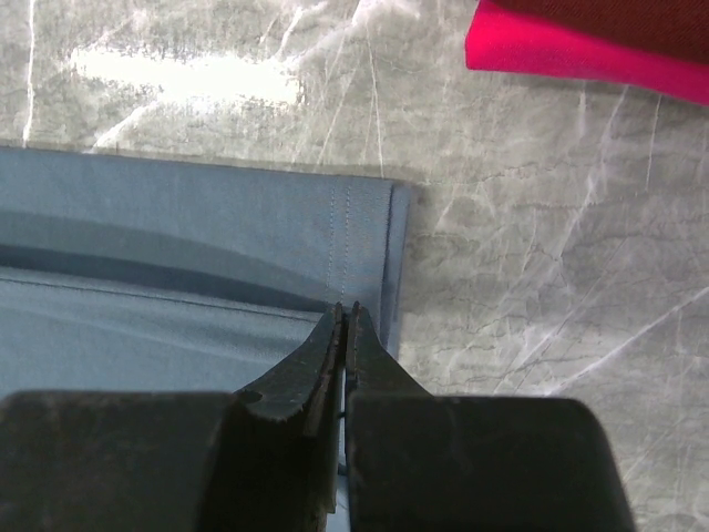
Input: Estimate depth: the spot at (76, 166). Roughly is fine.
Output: 18 cm.
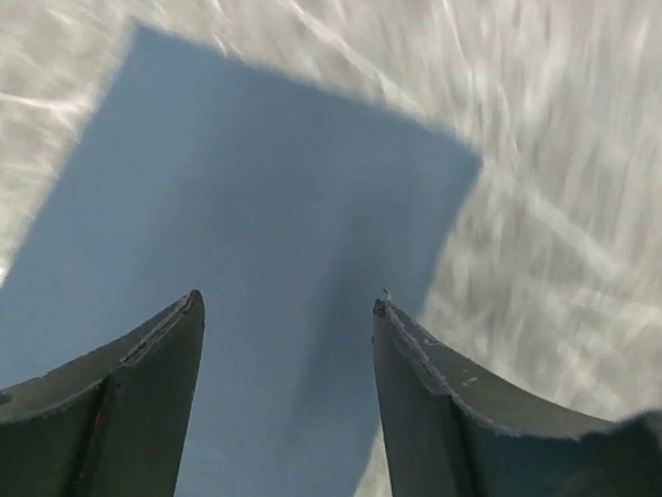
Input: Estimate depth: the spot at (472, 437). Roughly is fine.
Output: 7 cm.
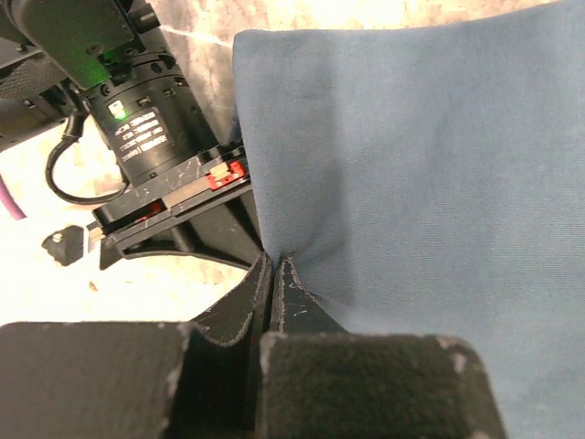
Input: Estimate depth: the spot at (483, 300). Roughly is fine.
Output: 17 cm.
